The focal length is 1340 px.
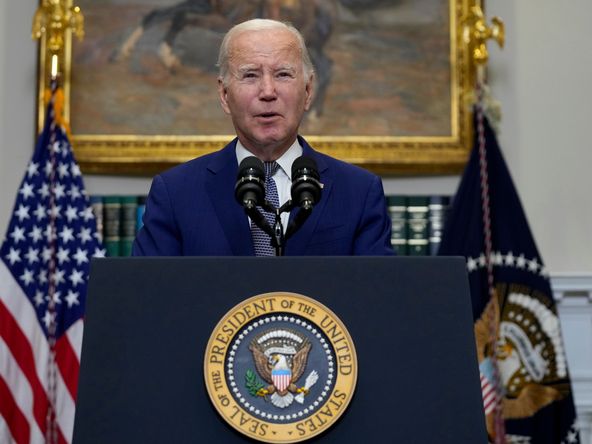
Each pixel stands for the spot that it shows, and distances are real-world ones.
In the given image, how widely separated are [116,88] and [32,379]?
2.01 m

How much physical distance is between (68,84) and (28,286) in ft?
4.67

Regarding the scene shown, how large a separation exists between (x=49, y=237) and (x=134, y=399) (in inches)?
210

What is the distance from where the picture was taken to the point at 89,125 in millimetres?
8261

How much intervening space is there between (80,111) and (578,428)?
352cm

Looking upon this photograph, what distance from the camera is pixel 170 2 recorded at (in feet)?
27.9

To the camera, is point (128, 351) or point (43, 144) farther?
point (43, 144)

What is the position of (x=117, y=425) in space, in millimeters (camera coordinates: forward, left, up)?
(2386, 318, -362)

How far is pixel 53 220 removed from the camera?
24.7 ft

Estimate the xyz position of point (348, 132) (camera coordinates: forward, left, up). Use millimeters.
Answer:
(8410, -328, 564)

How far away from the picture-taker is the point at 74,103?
27.1 feet

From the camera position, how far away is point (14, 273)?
7450 millimetres

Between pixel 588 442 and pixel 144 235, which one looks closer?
pixel 144 235

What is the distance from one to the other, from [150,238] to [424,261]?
1211mm

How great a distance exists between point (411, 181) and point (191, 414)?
20.5ft

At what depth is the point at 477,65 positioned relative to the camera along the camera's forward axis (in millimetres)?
8387

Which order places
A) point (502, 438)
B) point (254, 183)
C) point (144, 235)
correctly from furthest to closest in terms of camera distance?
point (502, 438) > point (144, 235) > point (254, 183)

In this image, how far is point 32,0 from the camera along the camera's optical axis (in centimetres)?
838

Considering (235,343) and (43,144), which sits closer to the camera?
(235,343)

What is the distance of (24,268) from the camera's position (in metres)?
7.50

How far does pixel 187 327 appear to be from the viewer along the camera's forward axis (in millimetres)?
2457

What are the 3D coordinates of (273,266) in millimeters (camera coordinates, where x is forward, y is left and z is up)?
(2496, 42, -83)

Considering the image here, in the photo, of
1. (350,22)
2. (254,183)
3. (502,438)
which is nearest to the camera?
(254,183)
